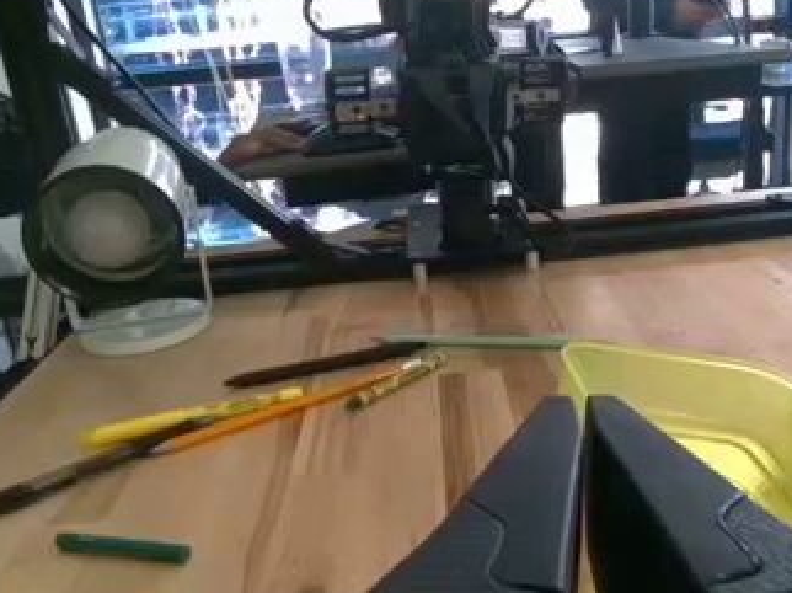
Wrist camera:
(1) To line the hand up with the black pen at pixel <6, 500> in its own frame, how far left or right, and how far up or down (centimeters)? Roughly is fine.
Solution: left: 29 cm, down: 21 cm
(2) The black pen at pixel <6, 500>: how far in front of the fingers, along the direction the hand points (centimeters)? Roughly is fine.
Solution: approximately 27 cm
